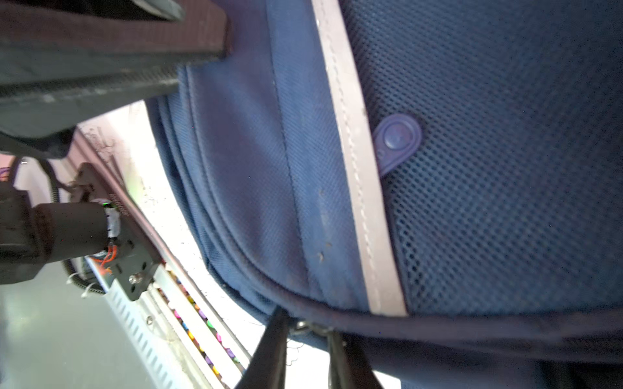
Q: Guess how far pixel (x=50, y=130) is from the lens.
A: 7.6 centimeters
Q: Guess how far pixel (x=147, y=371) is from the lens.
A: 26.8 centimeters
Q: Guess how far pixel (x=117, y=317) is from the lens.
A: 29.3 centimeters
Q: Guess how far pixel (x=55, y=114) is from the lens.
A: 6.9 centimeters
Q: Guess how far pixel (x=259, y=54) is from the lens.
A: 8.6 centimeters
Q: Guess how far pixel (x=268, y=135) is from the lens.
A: 8.4 centimeters
